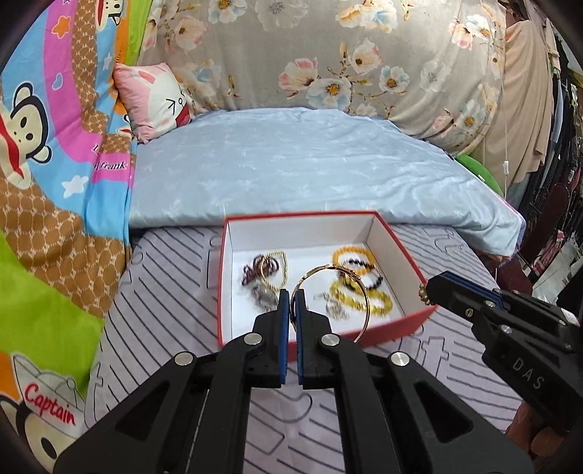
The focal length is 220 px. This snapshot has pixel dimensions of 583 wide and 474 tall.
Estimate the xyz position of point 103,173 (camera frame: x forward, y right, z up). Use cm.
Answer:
(34.7, -41.3, 14.0)

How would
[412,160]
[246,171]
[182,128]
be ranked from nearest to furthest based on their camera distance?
[246,171], [412,160], [182,128]

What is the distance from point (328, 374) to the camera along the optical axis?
2.49 inches

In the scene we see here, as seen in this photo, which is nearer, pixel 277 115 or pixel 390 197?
pixel 390 197

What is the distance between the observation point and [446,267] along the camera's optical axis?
1.078 feet

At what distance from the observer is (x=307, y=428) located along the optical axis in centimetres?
15.6

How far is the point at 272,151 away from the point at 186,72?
691 mm

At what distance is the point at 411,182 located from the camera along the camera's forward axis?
1.682 feet

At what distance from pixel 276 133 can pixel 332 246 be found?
531mm

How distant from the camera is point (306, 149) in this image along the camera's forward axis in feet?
1.979

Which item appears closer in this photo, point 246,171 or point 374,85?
point 246,171

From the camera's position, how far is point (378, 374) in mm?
62

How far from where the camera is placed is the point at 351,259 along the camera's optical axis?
318 mm

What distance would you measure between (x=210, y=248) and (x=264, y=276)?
0.344 feet

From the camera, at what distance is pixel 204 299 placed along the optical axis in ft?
0.859

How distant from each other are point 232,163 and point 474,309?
0.511m

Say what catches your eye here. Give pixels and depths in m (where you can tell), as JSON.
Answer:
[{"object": "open red cardboard box", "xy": [412, 321], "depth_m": 0.200}, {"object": "thin gold bangle", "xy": [333, 299]}]

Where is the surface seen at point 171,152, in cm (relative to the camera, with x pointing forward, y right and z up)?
(54.0, -34.2, 24.0)
